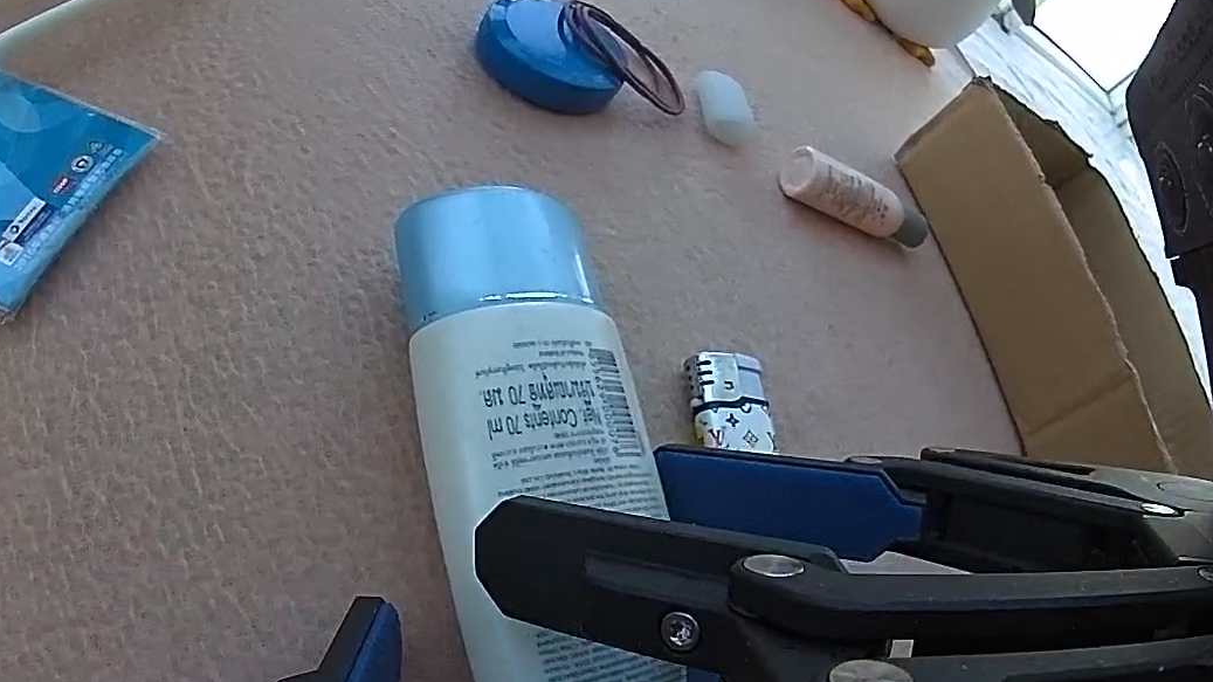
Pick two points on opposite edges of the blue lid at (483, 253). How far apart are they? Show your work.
Real size ≈ 3.9 cm
Edges: (399, 266), (582, 240)
Size in the image = √((582 − 399)² + (266 − 240)²) = 185 px
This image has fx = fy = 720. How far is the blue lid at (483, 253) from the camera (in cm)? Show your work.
Depth = focal length × real size / size in the image = 720 × 3.9 / 185 = 15.2 cm
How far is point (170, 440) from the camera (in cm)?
12.5
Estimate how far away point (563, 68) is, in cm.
19.9
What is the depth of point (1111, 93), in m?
1.075
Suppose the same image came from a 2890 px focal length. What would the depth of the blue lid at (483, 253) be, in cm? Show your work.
Depth = focal length × real size / size in the image = 2890 × 3.9 / 185 = 60.9 cm
